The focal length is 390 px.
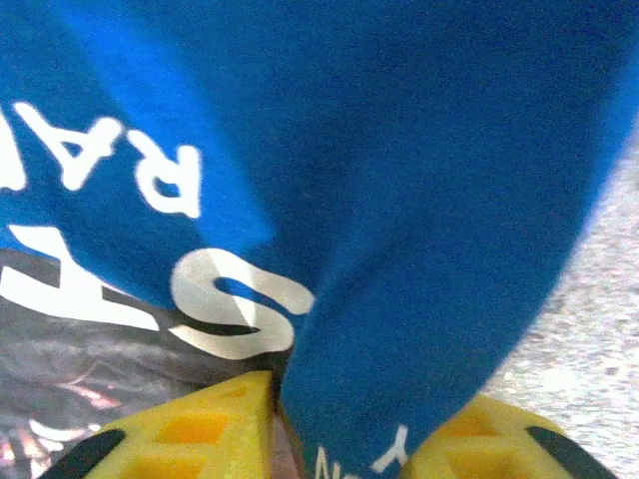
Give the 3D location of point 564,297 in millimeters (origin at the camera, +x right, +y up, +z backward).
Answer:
(46, -11, -73)

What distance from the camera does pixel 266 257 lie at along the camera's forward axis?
84 millimetres

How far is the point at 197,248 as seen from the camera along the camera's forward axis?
0.280 ft

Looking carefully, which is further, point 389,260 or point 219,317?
point 219,317

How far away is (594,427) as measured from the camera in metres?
0.081

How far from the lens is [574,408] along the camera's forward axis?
8.1 centimetres

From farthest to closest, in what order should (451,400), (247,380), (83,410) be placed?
(83,410) > (247,380) > (451,400)

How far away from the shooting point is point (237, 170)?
2.98 inches

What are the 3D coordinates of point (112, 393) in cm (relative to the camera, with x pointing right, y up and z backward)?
(-5.5, -4.1, -10.3)

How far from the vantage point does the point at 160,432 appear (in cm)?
6.5

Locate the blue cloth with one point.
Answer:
(398, 200)

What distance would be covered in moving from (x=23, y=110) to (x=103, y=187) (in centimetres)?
2.0

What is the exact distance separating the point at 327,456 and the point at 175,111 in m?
0.068

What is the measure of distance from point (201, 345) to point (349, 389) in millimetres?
45

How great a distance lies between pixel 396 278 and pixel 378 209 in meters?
0.013

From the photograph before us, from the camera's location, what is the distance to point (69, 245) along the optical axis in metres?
0.088

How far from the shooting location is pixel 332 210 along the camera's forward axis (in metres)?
0.076
